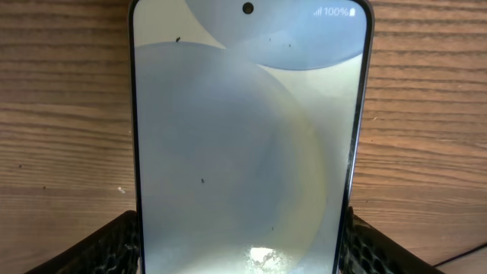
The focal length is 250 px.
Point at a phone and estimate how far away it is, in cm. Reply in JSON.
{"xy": [249, 67], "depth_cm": 7.3}
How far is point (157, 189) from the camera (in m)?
0.084
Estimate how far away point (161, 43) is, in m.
0.071
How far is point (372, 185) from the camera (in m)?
0.207
